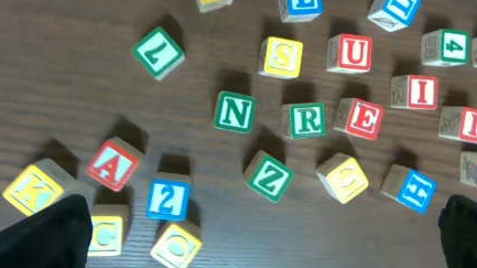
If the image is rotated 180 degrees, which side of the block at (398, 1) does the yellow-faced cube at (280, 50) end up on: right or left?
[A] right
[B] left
A

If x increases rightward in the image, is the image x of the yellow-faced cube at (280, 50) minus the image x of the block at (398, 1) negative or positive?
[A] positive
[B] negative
B

